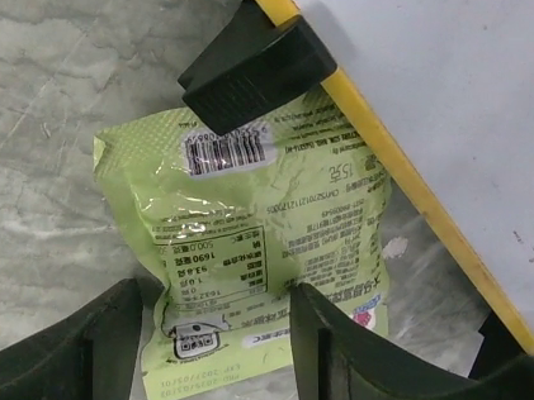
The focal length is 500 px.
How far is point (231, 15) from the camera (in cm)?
12.4
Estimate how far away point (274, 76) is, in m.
0.10
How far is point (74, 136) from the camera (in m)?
0.13
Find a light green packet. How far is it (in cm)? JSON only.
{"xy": [270, 205], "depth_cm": 12.8}
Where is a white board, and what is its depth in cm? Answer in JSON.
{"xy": [482, 41], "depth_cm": 9.7}
